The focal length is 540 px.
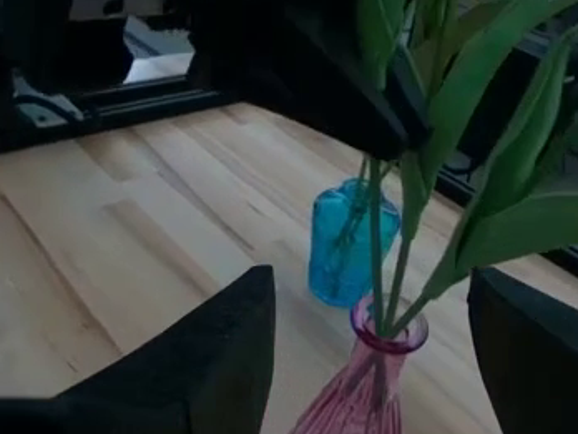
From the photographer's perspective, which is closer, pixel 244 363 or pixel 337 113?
pixel 244 363

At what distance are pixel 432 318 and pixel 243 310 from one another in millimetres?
388

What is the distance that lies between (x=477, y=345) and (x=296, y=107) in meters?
0.10

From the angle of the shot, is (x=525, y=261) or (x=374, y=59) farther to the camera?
(x=525, y=261)

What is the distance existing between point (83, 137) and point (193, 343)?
22.77 inches

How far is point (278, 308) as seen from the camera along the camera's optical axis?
0.43 metres

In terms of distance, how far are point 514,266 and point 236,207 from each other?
0.28m

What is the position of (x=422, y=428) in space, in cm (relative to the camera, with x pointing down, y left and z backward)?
(14.1, -9.0, -35.9)

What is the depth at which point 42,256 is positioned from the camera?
1.460 ft

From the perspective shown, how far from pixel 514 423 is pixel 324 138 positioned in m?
0.60

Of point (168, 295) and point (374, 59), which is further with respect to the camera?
point (168, 295)

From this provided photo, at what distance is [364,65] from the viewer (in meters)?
0.17

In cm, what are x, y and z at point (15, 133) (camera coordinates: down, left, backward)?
(-8.4, 27.4, -55.9)

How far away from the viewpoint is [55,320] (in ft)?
1.30

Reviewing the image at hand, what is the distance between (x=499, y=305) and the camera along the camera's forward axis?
89 millimetres

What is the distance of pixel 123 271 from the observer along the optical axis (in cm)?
44.2

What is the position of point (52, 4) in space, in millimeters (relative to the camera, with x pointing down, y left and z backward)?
(-62, 69, -160)

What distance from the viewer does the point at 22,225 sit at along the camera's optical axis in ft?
1.55

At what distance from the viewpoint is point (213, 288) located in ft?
1.45

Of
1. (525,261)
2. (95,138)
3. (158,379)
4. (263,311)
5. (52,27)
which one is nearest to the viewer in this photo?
(158,379)

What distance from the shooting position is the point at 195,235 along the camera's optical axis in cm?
49.1

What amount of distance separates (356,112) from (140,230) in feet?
1.17

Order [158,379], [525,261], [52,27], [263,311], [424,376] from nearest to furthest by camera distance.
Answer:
[158,379] < [263,311] < [52,27] < [424,376] < [525,261]
